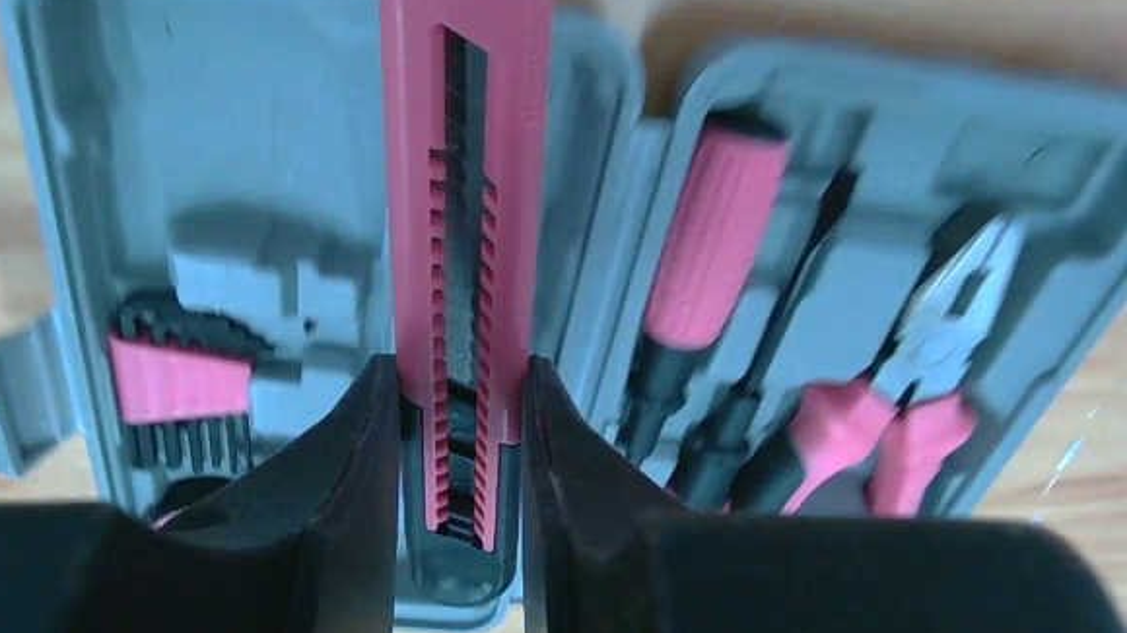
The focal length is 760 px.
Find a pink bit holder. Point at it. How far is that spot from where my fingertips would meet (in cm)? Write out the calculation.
Where the fingertips would meet: pixel (466, 380), depth ≈ 14.9 cm
Pink bit holder: pixel (177, 383), depth ≈ 19.6 cm
Ahead = object depth - fingertip depth = 19.6 - 14.9 = 4.7 cm
Right of the fingertips ≈ -7.7 cm
Down from the fingertips ≈ 0.7 cm
Distance = √(ahead² + right² + down²) = √(4.7² + (-7.7)² + 0.7²) = 9.0 cm
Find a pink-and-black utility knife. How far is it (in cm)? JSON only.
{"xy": [463, 92], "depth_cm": 10.8}
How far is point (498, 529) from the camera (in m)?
0.162
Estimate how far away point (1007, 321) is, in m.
0.189
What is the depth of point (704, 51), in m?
0.168
